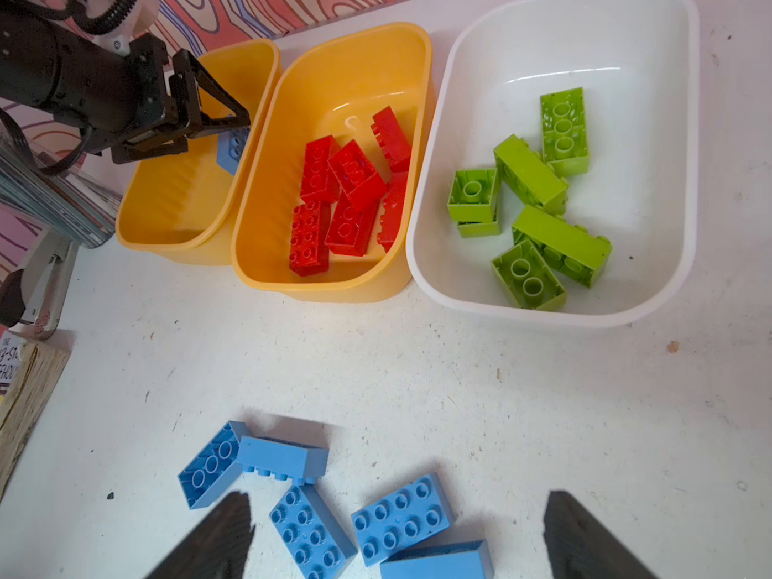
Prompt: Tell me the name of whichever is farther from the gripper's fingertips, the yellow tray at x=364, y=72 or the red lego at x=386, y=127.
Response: The yellow tray.

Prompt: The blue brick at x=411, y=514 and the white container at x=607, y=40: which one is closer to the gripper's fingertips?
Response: The blue brick.

